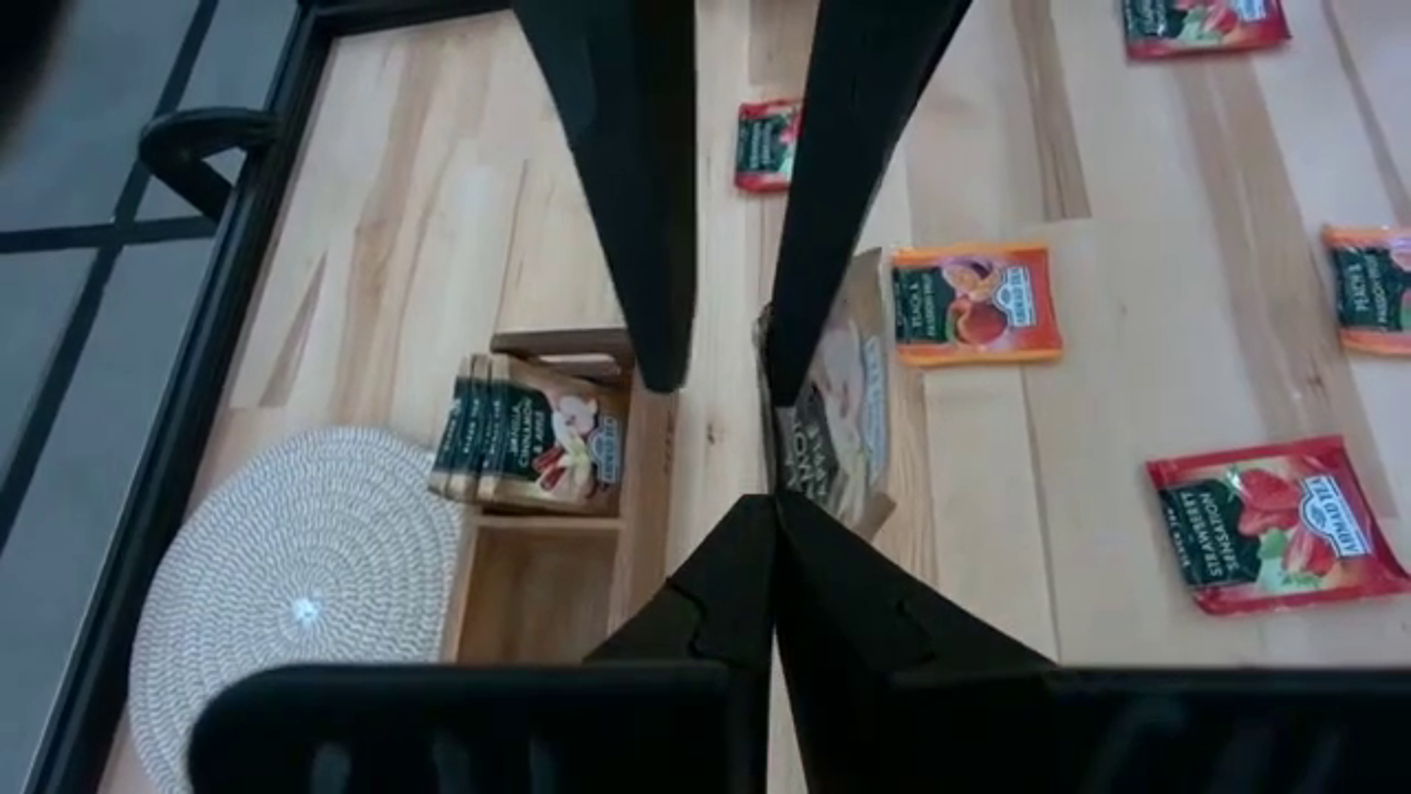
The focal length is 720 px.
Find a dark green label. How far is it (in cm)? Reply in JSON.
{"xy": [1374, 301], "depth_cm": 31.2}
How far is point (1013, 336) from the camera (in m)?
0.34
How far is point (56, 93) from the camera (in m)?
2.09
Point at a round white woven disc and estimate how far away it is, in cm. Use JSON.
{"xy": [305, 572], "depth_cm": 36.0}
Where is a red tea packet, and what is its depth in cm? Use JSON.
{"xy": [1271, 521], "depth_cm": 28.5}
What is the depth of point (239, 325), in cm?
44.0
